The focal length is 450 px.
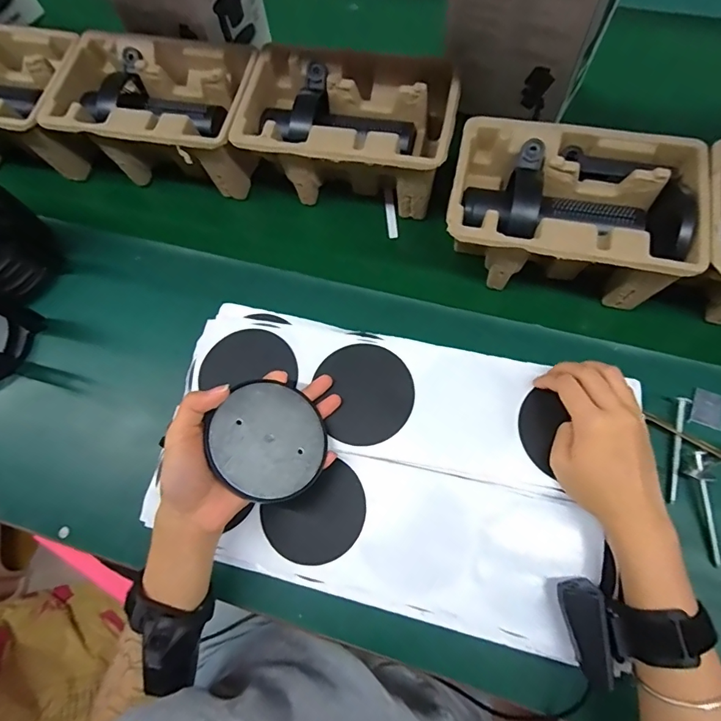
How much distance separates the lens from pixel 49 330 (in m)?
0.533

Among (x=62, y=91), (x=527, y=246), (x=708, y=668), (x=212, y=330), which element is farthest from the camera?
(x=62, y=91)

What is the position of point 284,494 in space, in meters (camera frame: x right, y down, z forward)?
(-0.060, 0.106, 0.356)

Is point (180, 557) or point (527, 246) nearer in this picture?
point (180, 557)

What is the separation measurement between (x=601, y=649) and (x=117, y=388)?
54.3 cm

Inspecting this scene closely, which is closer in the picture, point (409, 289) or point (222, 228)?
point (409, 289)

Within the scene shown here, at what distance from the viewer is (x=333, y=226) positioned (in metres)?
0.568

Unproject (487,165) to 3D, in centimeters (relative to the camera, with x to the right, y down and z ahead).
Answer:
(13.5, -20.7, 47.7)

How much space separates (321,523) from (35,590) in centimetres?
113.1

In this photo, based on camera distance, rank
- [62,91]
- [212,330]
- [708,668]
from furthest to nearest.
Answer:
[62,91] > [212,330] > [708,668]

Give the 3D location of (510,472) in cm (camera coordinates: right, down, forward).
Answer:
(13.0, 9.7, 38.9)

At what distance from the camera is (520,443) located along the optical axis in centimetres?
39.4

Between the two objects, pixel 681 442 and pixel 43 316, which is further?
pixel 43 316

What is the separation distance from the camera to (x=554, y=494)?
38.9 cm

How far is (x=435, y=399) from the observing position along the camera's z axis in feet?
1.348

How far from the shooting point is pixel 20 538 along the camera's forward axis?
1.119 metres

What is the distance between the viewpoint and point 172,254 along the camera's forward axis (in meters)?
0.546

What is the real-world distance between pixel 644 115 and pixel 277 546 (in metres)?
0.773

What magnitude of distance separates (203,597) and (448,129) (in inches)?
19.09

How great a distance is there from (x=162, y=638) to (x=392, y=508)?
0.691 ft

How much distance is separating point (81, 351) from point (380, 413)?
14.91 inches

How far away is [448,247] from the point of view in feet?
1.731

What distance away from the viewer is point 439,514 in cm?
41.6
